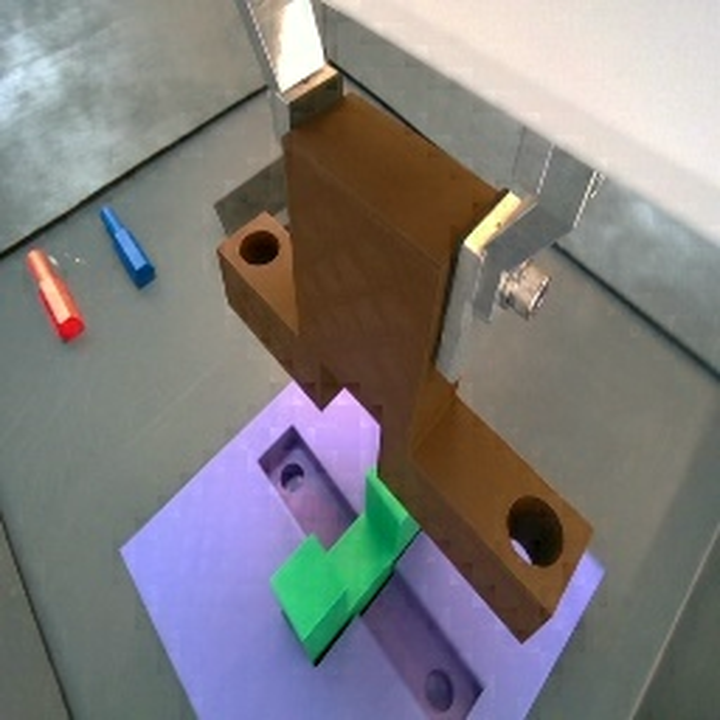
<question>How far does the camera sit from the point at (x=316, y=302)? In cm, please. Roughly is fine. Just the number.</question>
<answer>18</answer>
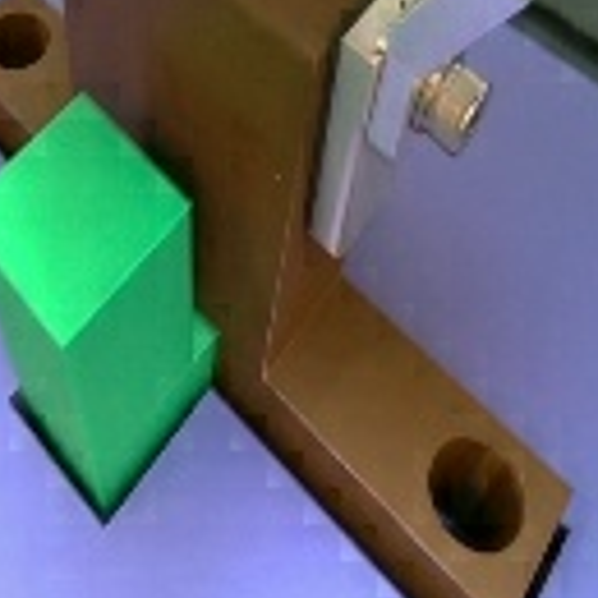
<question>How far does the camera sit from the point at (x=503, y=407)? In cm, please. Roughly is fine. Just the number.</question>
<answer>18</answer>
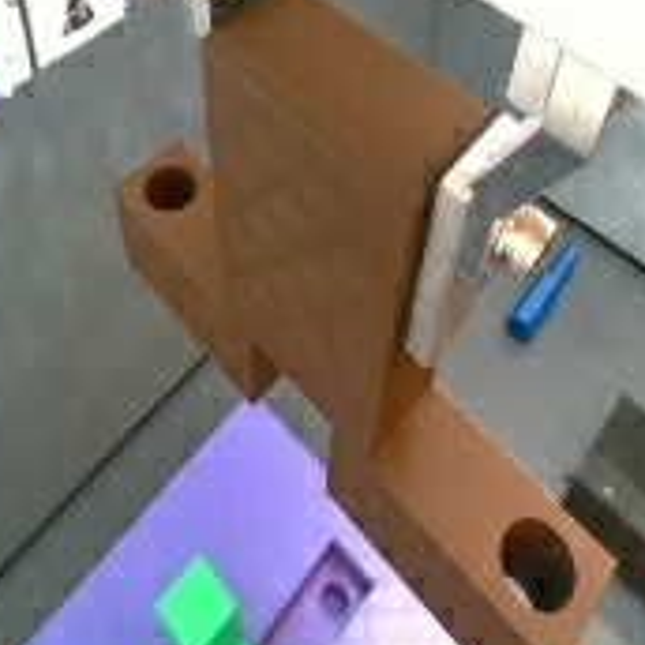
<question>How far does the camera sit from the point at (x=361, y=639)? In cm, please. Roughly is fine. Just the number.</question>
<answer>34</answer>
